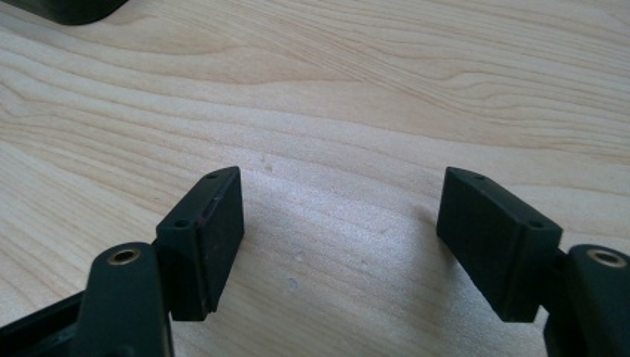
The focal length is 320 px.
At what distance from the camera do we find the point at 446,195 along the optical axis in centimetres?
8.9

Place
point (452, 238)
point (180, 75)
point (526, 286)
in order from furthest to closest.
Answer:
point (180, 75) → point (452, 238) → point (526, 286)

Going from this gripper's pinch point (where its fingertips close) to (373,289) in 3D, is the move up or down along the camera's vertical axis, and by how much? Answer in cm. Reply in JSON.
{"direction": "down", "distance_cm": 2.7}

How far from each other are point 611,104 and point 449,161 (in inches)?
2.97

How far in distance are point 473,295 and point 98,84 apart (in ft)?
0.537

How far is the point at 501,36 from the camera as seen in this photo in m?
0.149

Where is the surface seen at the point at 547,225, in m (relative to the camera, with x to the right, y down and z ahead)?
(0.045, 0.009, 0.062)

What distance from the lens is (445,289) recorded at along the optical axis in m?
0.097

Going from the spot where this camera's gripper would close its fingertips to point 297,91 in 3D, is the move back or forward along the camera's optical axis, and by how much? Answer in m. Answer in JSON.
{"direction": "forward", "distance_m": 0.022}

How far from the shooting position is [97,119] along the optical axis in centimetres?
12.8

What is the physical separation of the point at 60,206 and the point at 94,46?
0.081 m

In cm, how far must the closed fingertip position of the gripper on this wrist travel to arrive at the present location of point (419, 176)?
3.0

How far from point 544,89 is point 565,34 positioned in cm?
4.0

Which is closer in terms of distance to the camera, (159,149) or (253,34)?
(159,149)

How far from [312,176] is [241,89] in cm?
5.1

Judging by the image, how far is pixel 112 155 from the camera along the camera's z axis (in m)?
0.120

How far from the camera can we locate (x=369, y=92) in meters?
0.134

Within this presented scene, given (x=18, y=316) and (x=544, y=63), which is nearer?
(x=18, y=316)

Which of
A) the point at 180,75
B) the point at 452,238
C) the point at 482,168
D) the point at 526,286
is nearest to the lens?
the point at 526,286

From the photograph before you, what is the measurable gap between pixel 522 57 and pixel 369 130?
0.082 metres

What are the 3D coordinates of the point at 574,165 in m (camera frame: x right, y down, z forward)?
(0.094, -0.004, 0.116)

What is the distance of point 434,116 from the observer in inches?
5.02

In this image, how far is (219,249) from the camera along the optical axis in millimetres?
73

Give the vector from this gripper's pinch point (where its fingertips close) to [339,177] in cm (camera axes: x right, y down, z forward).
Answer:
(0.0, -0.7, 0.3)

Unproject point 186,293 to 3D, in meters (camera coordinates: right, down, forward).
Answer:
(-0.026, 0.023, 0.065)

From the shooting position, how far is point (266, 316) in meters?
0.094

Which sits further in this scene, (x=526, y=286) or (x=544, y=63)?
(x=544, y=63)
